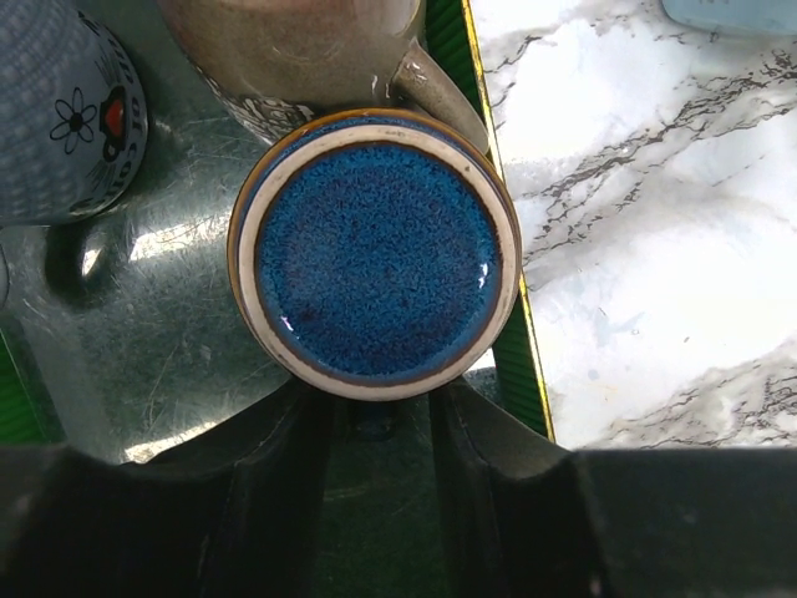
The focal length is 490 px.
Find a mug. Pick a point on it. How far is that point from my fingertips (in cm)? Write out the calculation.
Where the fingertips would meet: at (380, 366), depth ≈ 14.9 cm
Mug: at (375, 233), depth ≈ 8.8 cm
Forward = object depth - fingertip depth = 8.8 - 14.9 = -6.1 cm
Right of the fingertips ≈ 0.2 cm
Down from the fingertips ≈ -3.2 cm
Straight-line distance = √(forward² + right² + down²) = √((-6.1)² + 0.2² + (-3.2)²) = 6.9 cm
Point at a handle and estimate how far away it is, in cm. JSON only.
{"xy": [419, 77], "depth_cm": 11.4}
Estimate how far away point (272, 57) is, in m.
0.087
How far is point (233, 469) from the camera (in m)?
0.066
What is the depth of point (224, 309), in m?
0.170
